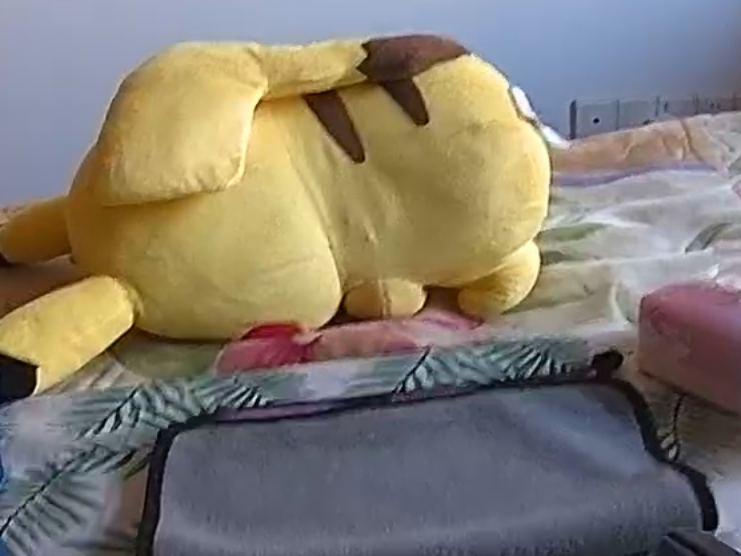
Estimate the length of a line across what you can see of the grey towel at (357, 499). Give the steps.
Real size: about 28.4 cm
Edges: (143, 521), (676, 468)
Apparent size = sqrt((676 - 143)^2 + (521 - 468)^2) = 536 px
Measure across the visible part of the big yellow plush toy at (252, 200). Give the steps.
Real size: about 21.8 cm
Edges: (226, 44), (273, 323)
Apparent size = sqrt((273 - 226)^2 + (323 - 44)^2) = 283 px
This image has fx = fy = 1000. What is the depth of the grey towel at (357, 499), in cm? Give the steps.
Depth = focal length * real size / apparent size = 1000 * 28.4 / 536 = 53.0 cm
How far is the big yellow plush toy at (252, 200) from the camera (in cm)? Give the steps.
Depth = focal length * real size / apparent size = 1000 * 21.8 / 283 = 77.0 cm
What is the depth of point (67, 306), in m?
0.704
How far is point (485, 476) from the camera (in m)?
0.539
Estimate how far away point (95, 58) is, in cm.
171.2
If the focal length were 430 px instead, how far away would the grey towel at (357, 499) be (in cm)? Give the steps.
Depth = focal length * real size / apparent size = 430 * 28.4 / 536 = 22.8 cm
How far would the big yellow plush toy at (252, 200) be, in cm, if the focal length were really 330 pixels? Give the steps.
Depth = focal length * real size / apparent size = 330 * 21.8 / 283 = 25.4 cm
